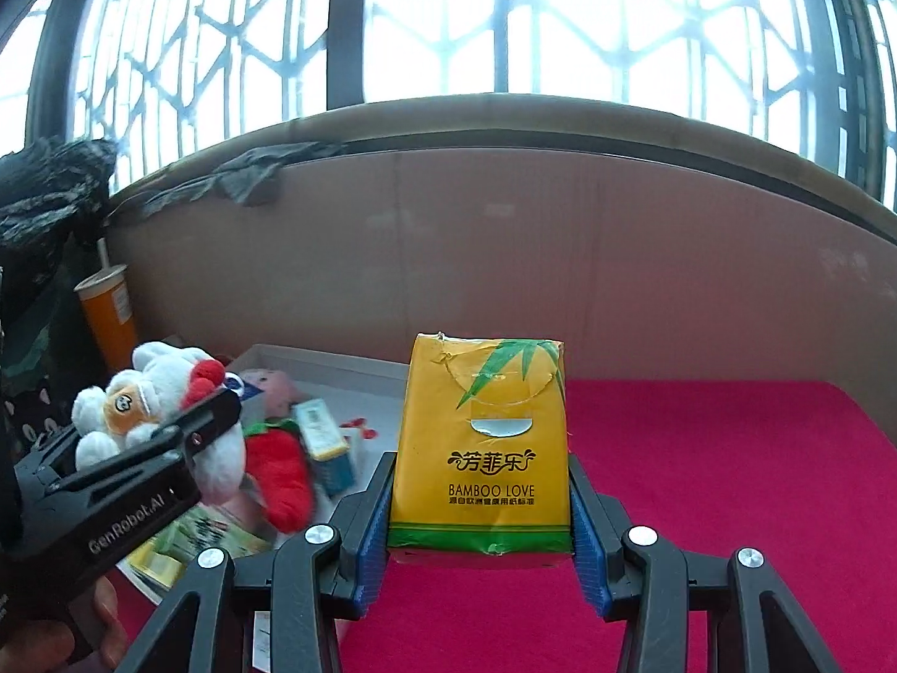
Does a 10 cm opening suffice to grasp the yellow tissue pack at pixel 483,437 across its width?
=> yes
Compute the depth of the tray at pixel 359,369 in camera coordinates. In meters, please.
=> 0.391
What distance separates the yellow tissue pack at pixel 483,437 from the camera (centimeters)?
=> 10.2
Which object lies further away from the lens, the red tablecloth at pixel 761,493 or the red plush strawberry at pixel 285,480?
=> red tablecloth
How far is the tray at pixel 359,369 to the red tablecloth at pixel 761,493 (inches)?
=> 16.4
